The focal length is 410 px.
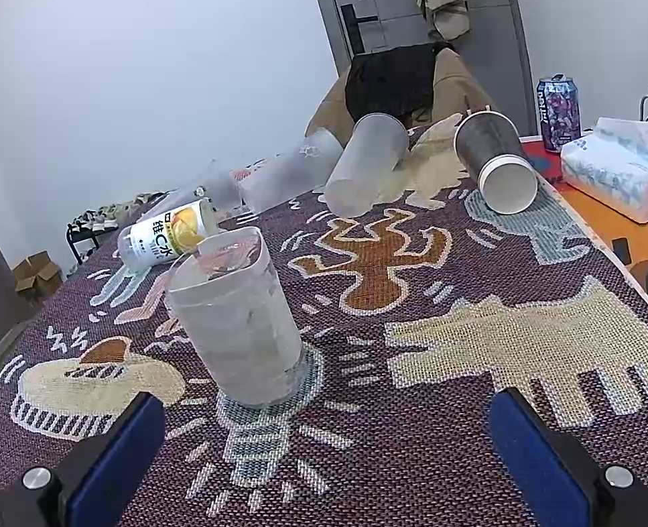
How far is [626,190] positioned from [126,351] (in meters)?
0.51

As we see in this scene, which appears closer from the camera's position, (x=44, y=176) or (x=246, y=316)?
(x=246, y=316)

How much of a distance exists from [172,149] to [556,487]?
83.97 inches

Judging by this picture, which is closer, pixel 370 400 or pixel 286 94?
pixel 370 400

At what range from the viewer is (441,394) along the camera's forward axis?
0.762ft

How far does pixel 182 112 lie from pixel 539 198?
1.84 meters

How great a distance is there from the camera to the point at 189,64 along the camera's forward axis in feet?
5.63

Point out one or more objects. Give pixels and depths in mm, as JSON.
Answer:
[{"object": "tissue pack", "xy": [624, 177], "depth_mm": 323}, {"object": "drink can", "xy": [559, 113], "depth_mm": 491}]

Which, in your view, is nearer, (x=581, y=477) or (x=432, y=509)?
(x=581, y=477)

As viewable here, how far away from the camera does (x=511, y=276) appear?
0.31 metres

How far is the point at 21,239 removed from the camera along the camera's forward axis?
7.478 feet

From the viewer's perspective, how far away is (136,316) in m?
0.42

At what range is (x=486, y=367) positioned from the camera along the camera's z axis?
23.7 centimetres

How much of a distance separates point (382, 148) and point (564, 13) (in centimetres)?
121.4

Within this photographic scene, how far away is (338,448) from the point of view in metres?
0.22

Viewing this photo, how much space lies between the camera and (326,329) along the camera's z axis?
31.8cm

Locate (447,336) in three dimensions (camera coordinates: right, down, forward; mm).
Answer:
(85, 50, 270)

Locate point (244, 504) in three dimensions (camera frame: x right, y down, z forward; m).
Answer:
(-0.044, 0.133, 0.197)
